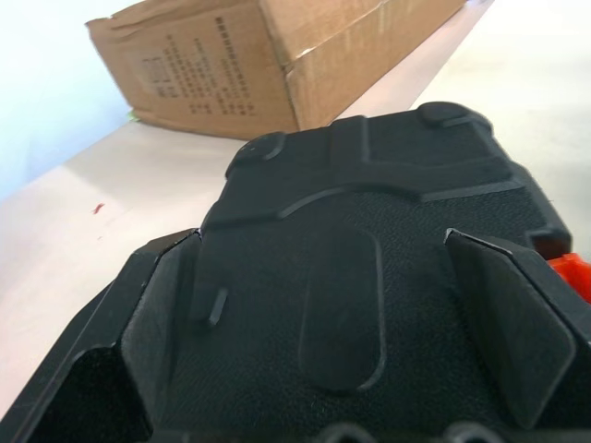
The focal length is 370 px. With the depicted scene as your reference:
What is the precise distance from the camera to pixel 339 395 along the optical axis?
0.255 feet

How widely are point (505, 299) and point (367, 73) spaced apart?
0.25 metres

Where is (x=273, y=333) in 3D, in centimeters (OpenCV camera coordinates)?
(-0.6, 2.8, 9.2)

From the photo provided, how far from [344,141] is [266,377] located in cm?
10.3

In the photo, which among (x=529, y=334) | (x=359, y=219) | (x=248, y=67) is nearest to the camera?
(x=529, y=334)

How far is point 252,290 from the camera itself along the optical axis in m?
0.10

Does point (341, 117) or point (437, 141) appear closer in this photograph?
point (437, 141)

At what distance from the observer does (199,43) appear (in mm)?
272

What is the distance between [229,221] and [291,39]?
0.515ft

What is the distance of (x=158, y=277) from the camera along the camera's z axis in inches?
2.78

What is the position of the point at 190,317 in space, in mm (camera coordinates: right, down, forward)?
(-28, 26, 99)

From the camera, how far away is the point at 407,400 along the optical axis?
0.08m

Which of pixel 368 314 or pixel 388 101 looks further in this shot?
pixel 388 101

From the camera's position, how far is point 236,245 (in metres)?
0.12

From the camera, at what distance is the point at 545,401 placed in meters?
0.06

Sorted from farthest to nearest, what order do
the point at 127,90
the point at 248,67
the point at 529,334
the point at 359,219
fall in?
1. the point at 127,90
2. the point at 248,67
3. the point at 359,219
4. the point at 529,334

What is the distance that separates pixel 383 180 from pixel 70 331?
0.330 feet

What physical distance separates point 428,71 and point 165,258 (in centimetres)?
28.6

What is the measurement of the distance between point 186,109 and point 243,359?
0.970 feet

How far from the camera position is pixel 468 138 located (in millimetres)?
138

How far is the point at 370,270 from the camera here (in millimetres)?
100

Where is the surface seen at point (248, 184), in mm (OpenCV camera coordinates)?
(-19, -16, 151)

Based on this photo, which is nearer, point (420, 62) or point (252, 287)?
point (252, 287)
